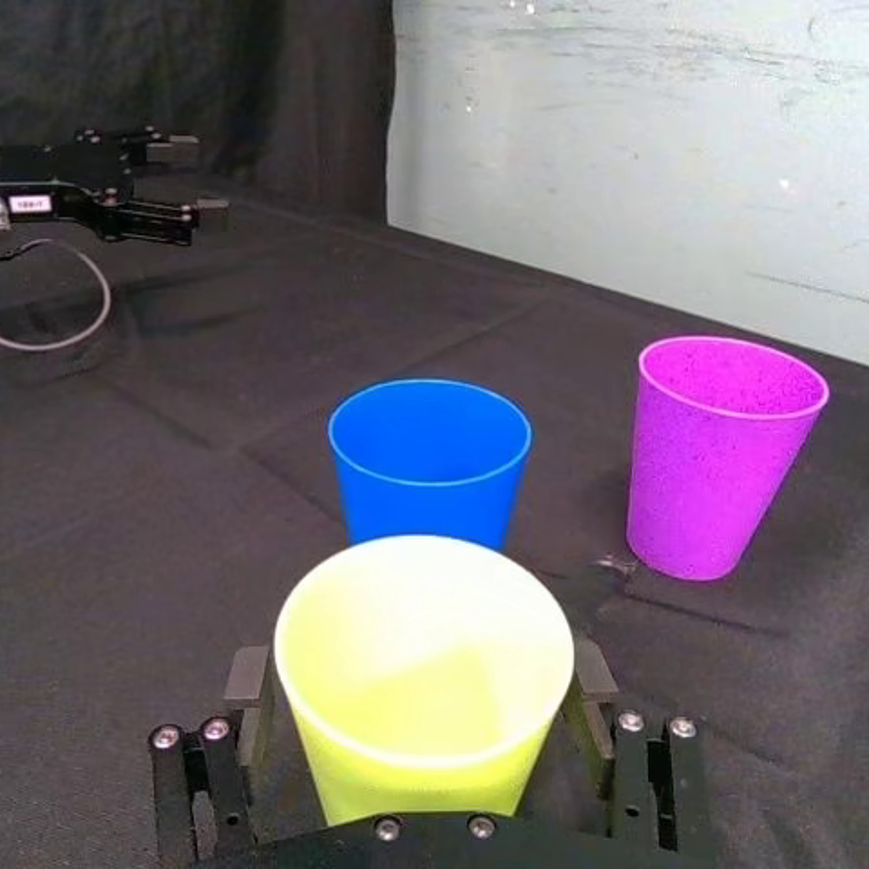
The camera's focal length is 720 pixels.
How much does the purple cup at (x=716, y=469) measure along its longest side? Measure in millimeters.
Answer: 94
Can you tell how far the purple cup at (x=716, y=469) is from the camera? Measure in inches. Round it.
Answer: 10
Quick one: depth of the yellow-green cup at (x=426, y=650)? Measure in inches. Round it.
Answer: 7
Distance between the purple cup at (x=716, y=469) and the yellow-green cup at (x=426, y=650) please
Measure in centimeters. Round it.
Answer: 13
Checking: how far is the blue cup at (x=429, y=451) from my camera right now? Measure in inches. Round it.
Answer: 10
